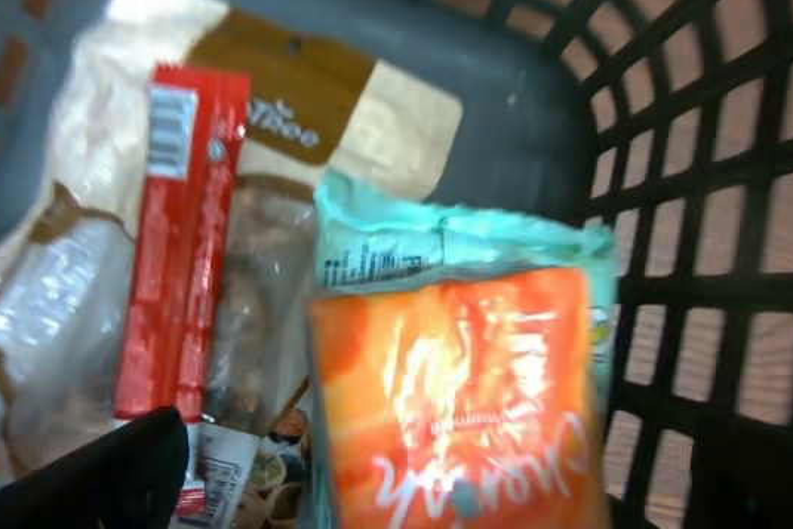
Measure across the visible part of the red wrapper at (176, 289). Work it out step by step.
True size ≈ 2.8 cm
Opposite edges: (132, 285), (219, 294)
Size in pixels = √((219 − 132)² + (294 − 285)²) = 87 px
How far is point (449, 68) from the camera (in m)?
0.226
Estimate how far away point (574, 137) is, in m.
0.225
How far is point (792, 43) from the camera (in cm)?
13.0
